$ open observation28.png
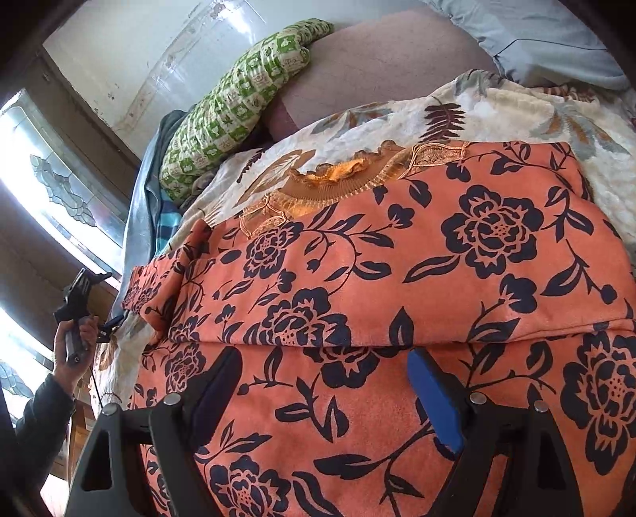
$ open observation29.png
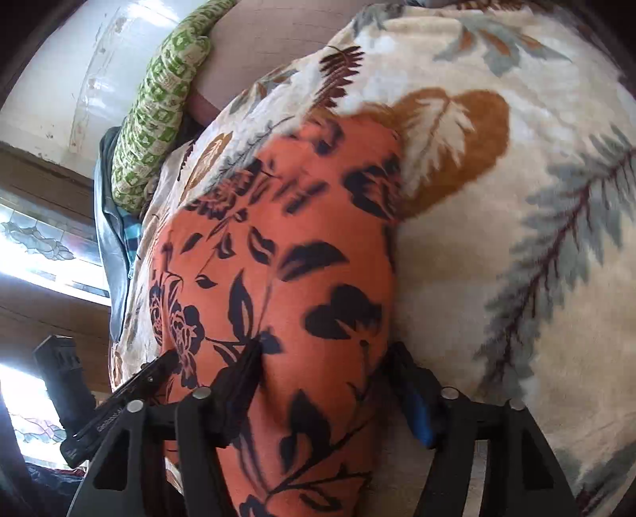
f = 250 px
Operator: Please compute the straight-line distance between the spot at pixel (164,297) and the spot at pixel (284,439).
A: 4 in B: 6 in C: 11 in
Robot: B: 6 in
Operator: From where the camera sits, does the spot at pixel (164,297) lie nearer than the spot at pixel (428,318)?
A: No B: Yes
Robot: A: No
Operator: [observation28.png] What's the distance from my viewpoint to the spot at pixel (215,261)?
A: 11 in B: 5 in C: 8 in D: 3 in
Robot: A: 11 in
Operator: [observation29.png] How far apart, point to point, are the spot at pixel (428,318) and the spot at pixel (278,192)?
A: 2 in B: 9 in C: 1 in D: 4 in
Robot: D: 4 in
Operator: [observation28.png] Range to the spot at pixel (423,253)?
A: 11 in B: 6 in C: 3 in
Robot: B: 6 in
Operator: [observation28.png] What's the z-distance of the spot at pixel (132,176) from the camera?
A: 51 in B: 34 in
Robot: B: 34 in
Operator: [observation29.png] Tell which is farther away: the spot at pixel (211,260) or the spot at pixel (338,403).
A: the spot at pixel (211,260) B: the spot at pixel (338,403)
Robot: A: the spot at pixel (211,260)
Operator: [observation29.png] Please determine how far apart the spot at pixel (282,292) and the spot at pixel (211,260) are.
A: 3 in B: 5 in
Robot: A: 3 in
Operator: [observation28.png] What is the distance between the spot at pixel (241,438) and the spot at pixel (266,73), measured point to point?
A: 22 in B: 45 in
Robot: A: 22 in
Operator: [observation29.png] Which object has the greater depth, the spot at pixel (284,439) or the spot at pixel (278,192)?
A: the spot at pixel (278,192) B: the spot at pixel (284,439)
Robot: A: the spot at pixel (278,192)
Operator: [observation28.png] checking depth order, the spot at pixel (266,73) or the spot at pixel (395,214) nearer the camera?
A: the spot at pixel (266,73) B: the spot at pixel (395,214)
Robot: B: the spot at pixel (395,214)
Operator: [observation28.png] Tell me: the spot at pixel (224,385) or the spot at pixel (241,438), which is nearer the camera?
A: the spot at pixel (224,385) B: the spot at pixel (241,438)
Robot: A: the spot at pixel (224,385)
